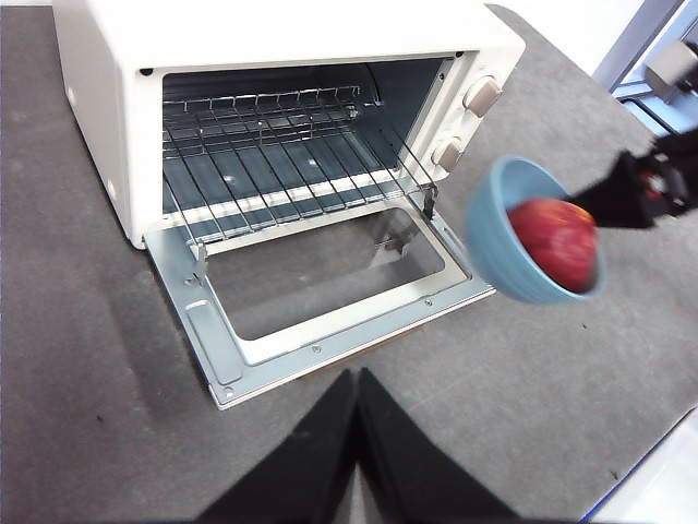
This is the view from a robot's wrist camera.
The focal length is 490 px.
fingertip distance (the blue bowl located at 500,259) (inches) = 11.2
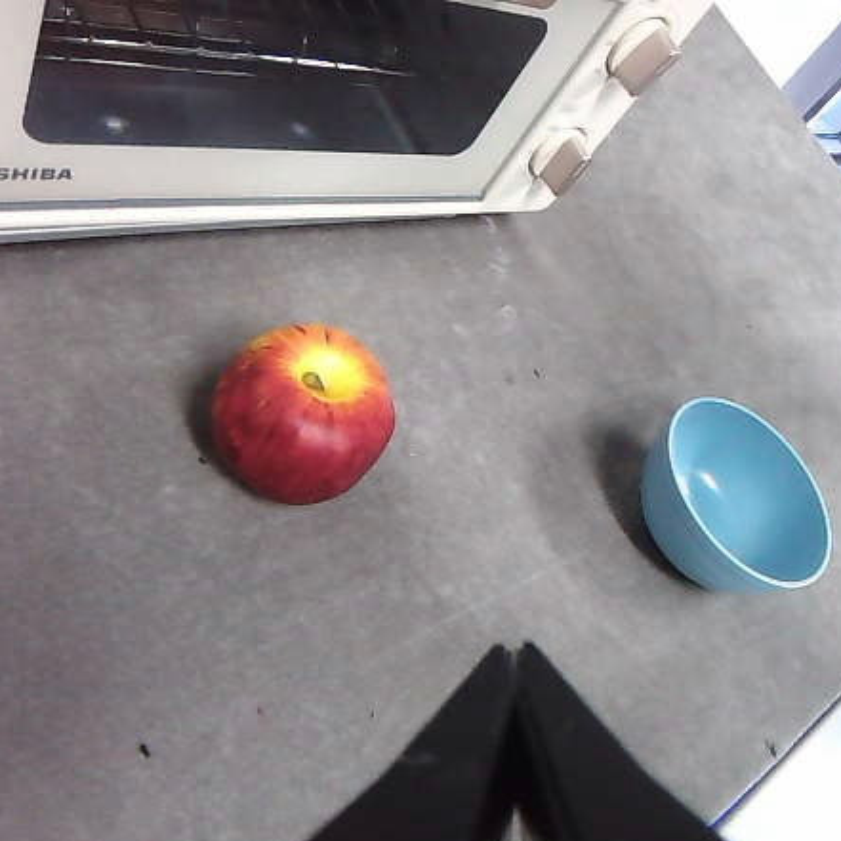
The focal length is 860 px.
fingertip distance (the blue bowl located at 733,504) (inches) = 17.4
